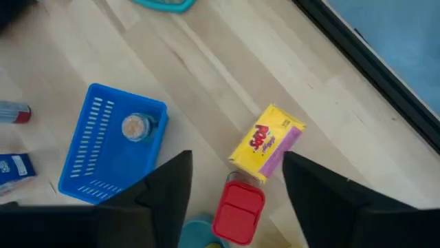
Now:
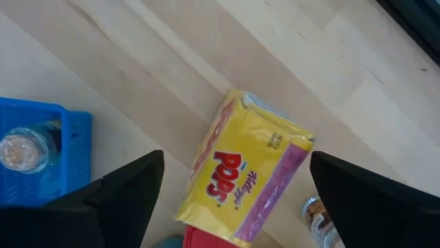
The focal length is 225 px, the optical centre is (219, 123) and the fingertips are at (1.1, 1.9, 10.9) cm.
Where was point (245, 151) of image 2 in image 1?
[271, 125]
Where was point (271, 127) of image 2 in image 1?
[284, 117]
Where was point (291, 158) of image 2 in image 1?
[293, 133]
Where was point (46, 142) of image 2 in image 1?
[148, 124]
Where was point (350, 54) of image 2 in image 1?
[342, 102]
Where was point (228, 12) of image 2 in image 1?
[265, 67]
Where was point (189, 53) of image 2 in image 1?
[238, 88]
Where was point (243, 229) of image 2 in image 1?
[264, 168]
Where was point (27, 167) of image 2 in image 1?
[135, 136]
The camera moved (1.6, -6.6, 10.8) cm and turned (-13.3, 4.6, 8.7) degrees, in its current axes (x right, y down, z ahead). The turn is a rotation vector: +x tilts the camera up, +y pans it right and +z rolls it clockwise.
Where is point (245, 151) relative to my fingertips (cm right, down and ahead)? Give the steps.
In image 1: (271, 125)
Lens distortion: small
Corrected for the turn = (271, 125) rotated by (13.3, -4.6, -8.7) degrees = (249, 66)
Shift in y = 66 − 151 = -85 px
Pixels from centre = 66 − 123 = -57 px
Depth = (focal length × move down − pixels from centre × move ahead) ÷ shift = (225 × (-6.6) − (-57) × 10.8) ÷ (-85) = (-1485 − (-615.6)) ÷ (-85) = -869.4 ÷ (-85) = 10.2 cm
Right of the camera = (x − centre x) × depth ÷ focal length = (245 − 219) × 10.2 ÷ 225 = 1.2 cm
Down from the camera = (y − centre y) × depth ÷ focal length = (151 − 123) × 10.2 ÷ 225 = 1.3 cm
From the fingertips = (right, down, depth) − fingertips = (1.2, 1.3, 10.2) − (1.1, 1.9, 10.9) = (0.1, -0.6, -0.7) cm
If I closed now, would that point be between the fingertips? yes
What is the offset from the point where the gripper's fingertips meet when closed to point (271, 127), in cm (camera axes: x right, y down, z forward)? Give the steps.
In image 1: (284, 117)
Lens distortion: small
Corrected for the turn = (284, 117) rotated by (13.3, -4.6, -8.7) degrees = (261, 56)
Shift in y = 56 − 127 = -71 px
Pixels from centre = 56 − 123 = -67 px
Depth = (focal length × move down − pixels from centre × move ahead) ÷ shift = (225 × (-6.6) − (-67) × 10.8) ÷ (-71) = (-1485 − (-723.6)) ÷ (-71) = -761.4 ÷ (-71) = 10.7 cm
Right of the camera = (x − centre x) × depth ÷ focal length = (271 − 219) × 10.7 ÷ 225 = 2.5 cm
Down from the camera = (y − centre y) × depth ÷ focal length = (127 − 123) × 10.7 ÷ 225 = 0.2 cm
From the fingertips = (right, down, depth) − fingertips = (2.5, 0.2, 10.7) − (1.1, 1.9, 10.9) = (1.4, -1.7, -0.2) cm
If I closed now, would that point be between the fingertips? maybe
